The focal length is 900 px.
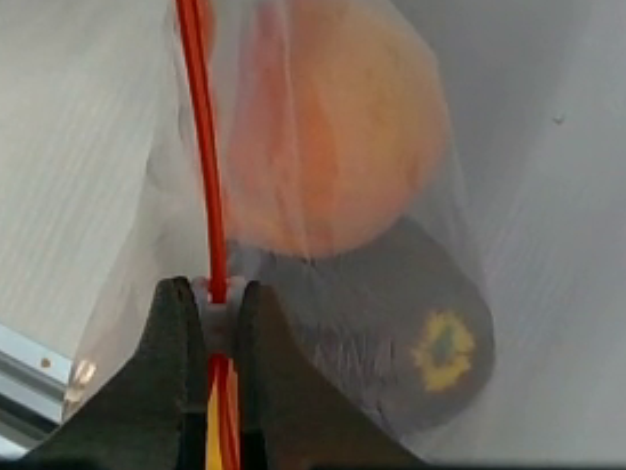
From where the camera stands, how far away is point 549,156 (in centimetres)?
38.4

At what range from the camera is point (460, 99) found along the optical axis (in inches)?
14.92

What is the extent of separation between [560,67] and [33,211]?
232 mm

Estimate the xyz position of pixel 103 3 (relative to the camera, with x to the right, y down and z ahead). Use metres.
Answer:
(-0.088, -0.098, 0.368)

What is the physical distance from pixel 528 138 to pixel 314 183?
17.5cm

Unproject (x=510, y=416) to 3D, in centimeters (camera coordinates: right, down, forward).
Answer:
(8.4, 7.8, 39.9)

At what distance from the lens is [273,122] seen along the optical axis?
0.231 metres

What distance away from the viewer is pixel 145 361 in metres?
0.107

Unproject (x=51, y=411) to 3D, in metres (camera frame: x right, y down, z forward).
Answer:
(-0.117, 0.079, 0.397)

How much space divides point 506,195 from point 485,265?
0.031m

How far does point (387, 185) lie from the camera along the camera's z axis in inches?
9.66

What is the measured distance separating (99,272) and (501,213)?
174 millimetres

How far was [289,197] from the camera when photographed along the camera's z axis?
23.2 centimetres

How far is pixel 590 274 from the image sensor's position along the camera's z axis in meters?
0.391

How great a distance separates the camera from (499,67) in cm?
37.8

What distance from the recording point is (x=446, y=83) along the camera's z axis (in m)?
0.378

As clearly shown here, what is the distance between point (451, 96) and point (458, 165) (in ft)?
0.099
